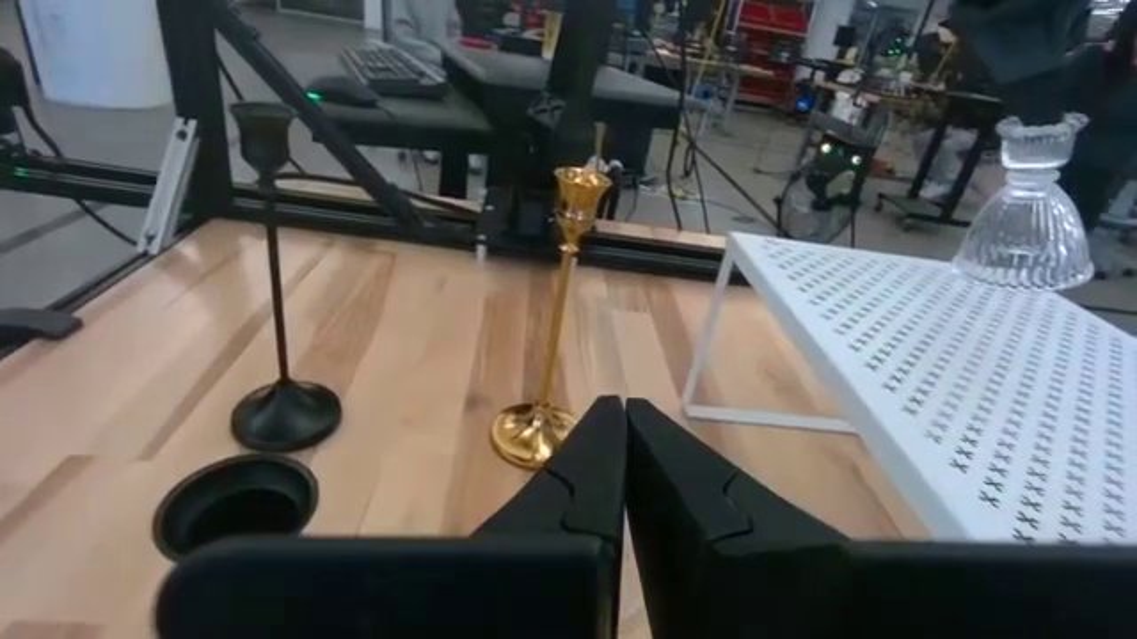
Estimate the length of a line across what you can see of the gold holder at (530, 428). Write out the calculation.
Physical size ≈ 19.6 cm
Edge pixels: (523, 467), (596, 171)
Size in pixels = √((596 − 523)² + (467 − 171)²) = 305 px
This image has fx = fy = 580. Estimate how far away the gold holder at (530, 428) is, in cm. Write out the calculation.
Depth = focal length × physical size ÷ size in pixels = 580 × 19.6 ÷ 305 = 37.3 cm
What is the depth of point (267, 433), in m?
0.359
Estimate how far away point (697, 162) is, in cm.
386.9
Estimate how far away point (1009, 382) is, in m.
0.269
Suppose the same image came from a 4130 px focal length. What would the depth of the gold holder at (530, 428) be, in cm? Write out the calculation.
Depth = focal length × physical size ÷ size in pixels = 4130 × 19.6 ÷ 305 = 265.4 cm
